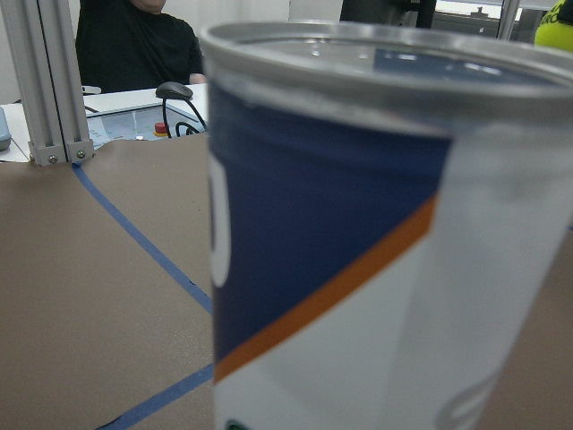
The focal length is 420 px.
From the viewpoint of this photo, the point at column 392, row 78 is 4 inches away.
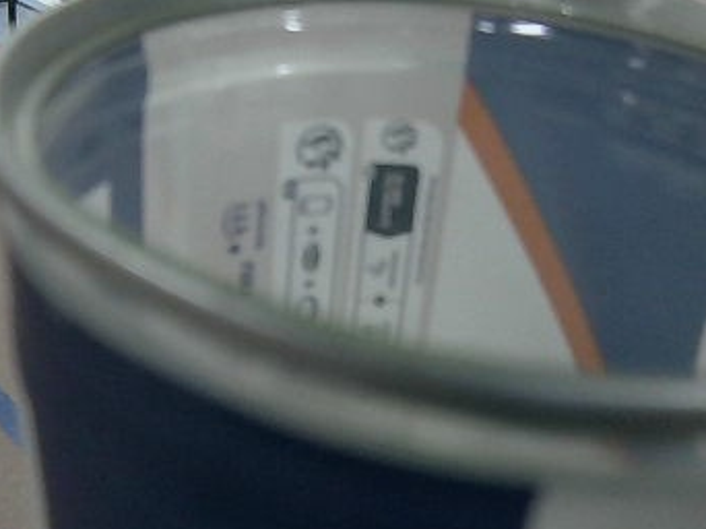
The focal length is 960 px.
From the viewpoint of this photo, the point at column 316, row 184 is 7 inches away.
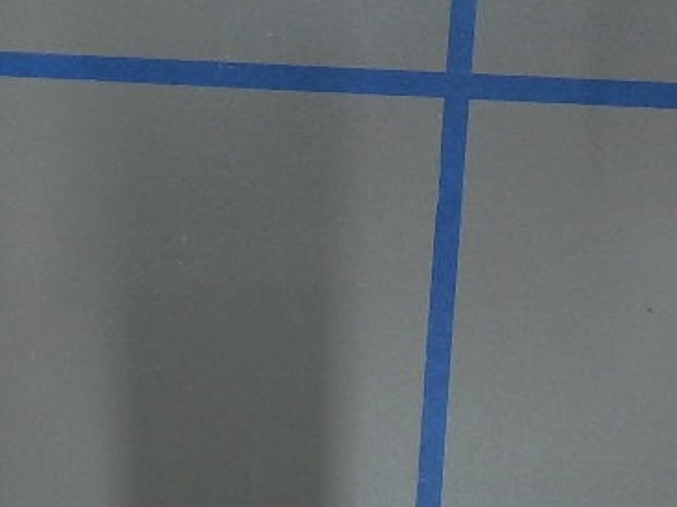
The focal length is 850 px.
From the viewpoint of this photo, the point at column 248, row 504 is 14 inches away.
